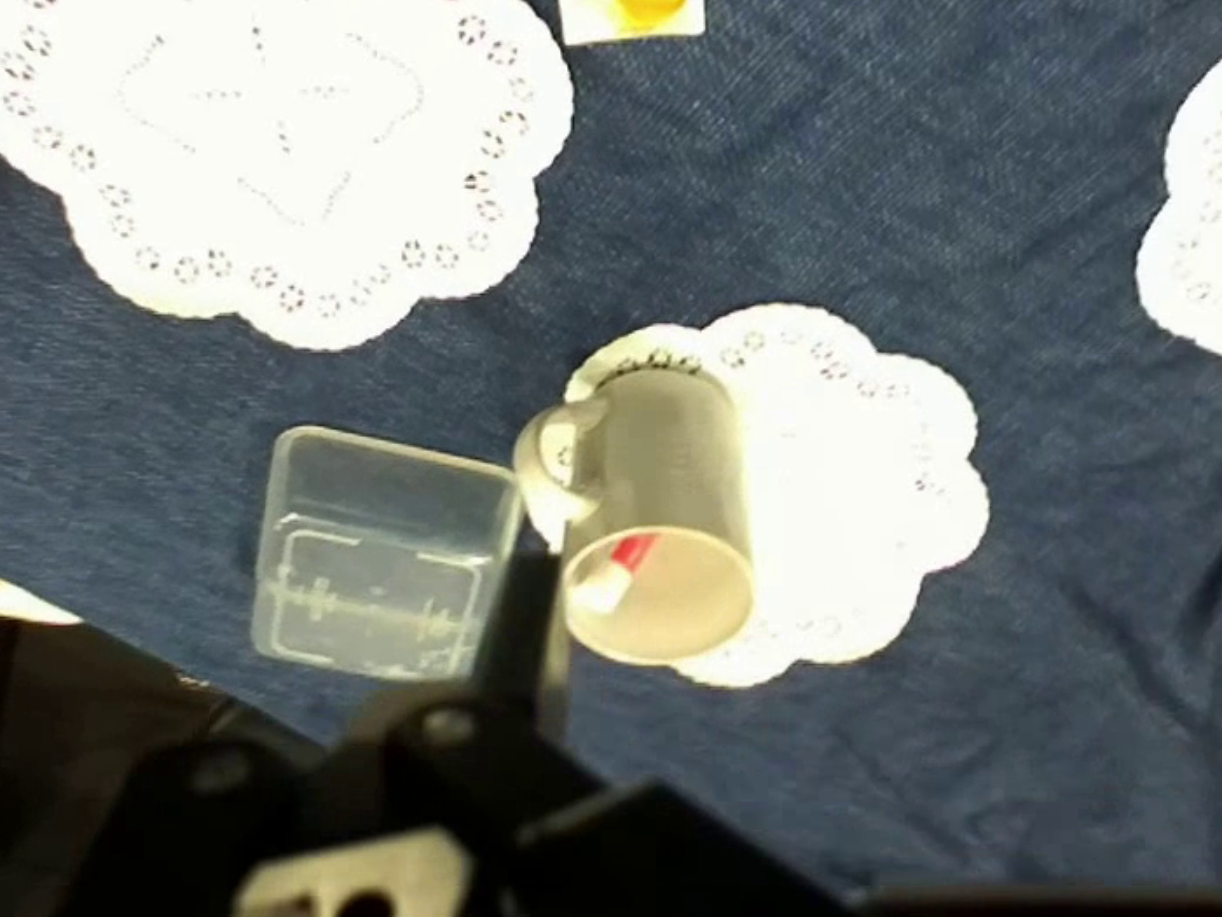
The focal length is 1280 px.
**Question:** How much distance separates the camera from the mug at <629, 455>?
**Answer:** Estimated at 56.8 cm.

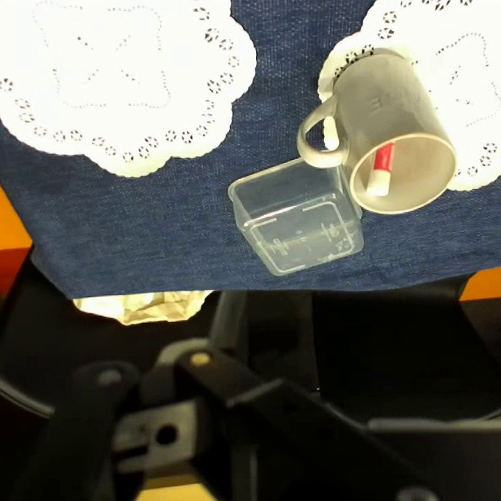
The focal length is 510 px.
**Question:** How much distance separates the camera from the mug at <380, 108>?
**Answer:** Estimated at 40.6 cm.

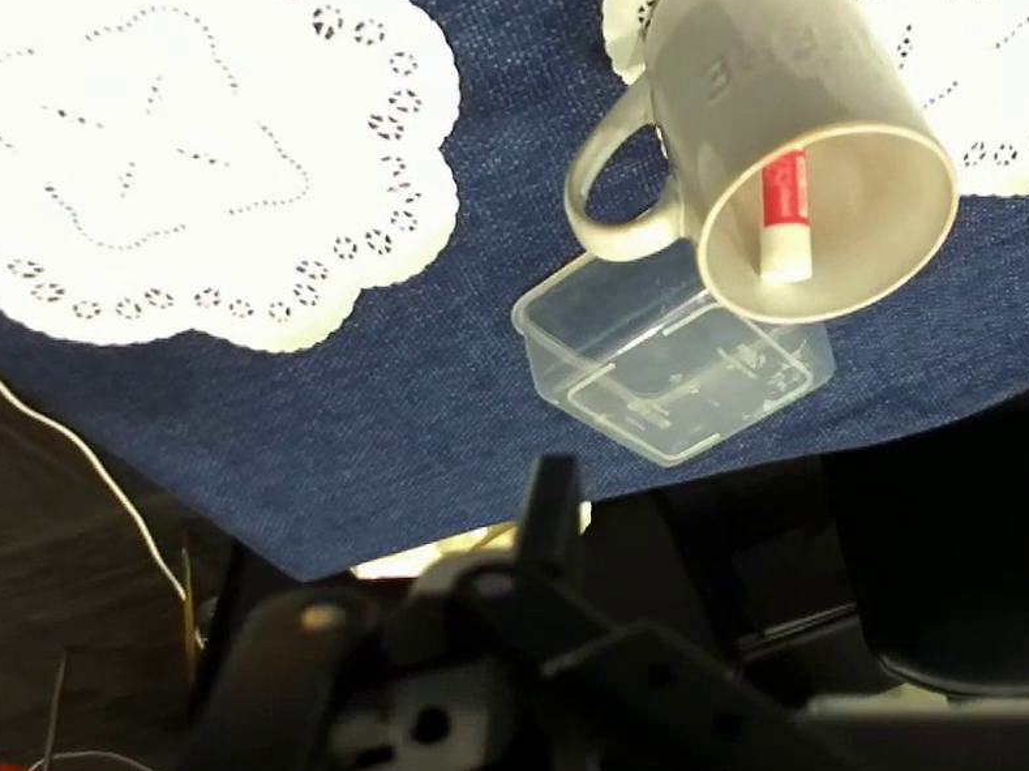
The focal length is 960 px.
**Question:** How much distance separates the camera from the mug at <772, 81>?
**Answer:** Estimated at 29.6 cm.

